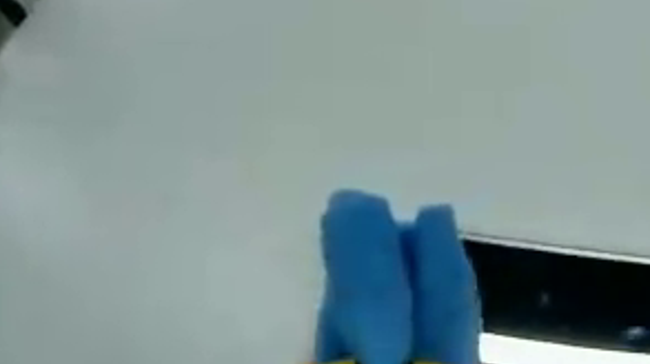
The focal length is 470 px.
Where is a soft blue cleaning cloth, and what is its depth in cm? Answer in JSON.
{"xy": [402, 289], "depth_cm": 11.1}
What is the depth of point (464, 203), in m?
0.160
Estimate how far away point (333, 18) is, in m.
0.247
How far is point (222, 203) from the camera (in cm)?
19.7
